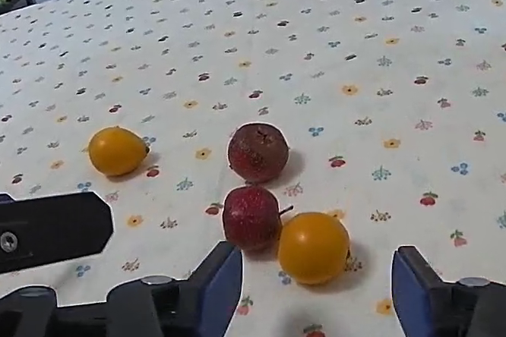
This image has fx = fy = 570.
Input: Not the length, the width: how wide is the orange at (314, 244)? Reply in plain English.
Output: I'd say 23 mm.
